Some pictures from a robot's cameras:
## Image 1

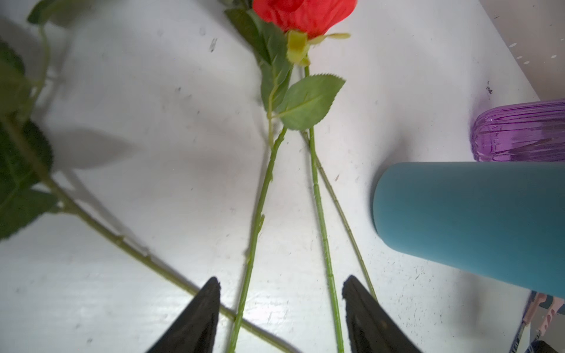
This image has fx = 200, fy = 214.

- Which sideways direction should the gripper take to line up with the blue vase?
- Right
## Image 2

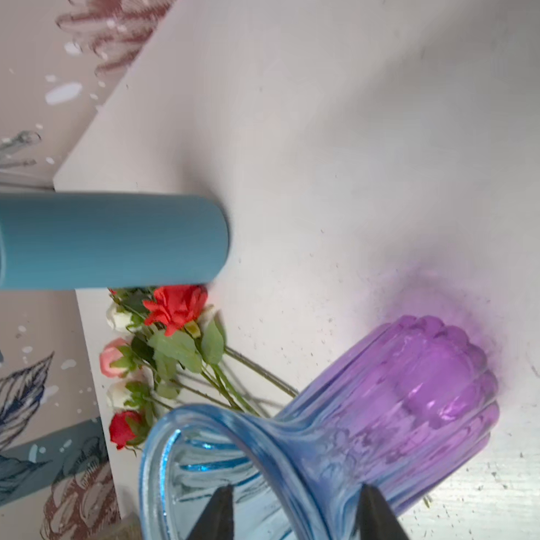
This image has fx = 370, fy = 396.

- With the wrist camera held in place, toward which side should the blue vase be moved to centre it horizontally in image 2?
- Right
